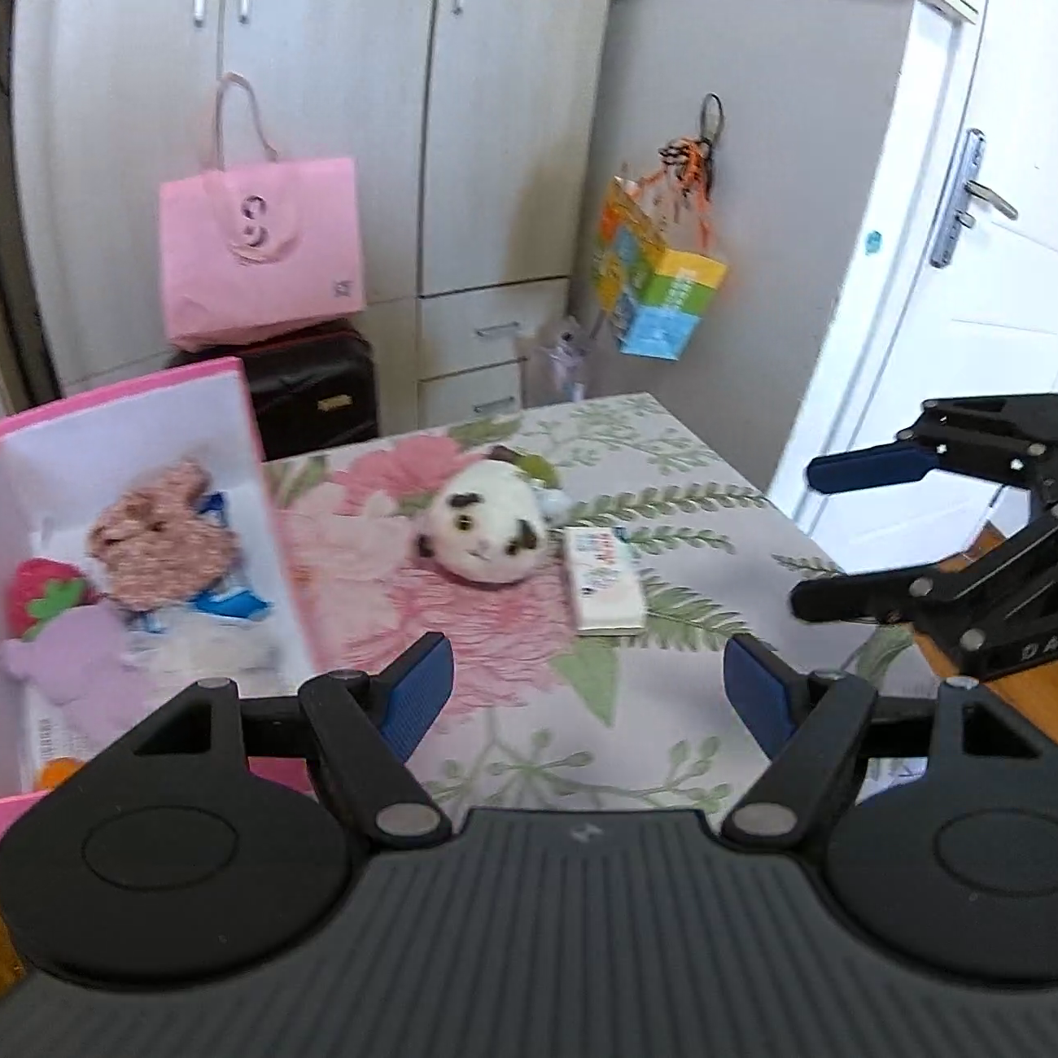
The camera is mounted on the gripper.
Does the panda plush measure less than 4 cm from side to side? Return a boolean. False
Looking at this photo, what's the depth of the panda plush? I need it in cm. Approximately 35.0 cm
